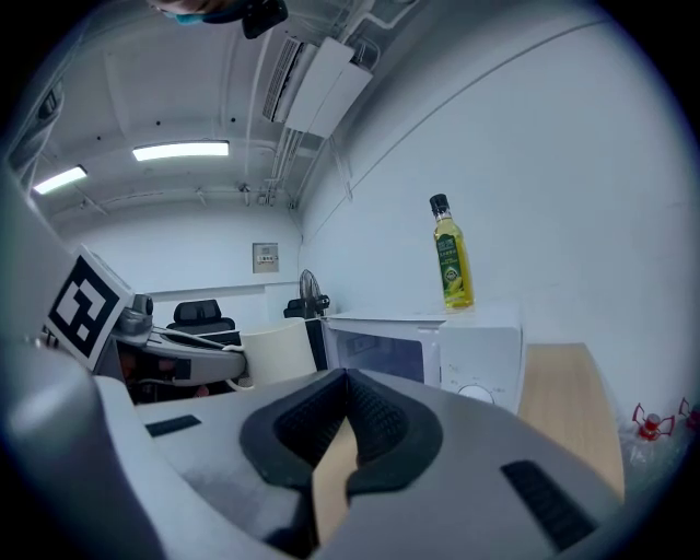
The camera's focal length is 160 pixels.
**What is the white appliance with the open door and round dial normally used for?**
Heating food

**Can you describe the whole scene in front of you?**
I'm in a white-walled room with bright ceiling lights, and my dark gripper jaws are in the foreground. Ahead is a white appliance with its door open and a bottle of yellow liquid standing on top. Further back there are office chairs, and a black-and-white square marker is on the left.

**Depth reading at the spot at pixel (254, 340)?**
149 mm.

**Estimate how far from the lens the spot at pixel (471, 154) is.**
596 mm.

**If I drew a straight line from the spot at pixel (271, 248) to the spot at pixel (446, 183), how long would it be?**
2687 mm.

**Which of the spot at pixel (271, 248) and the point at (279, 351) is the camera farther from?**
The spot at pixel (271, 248).

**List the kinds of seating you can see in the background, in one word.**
Chairs

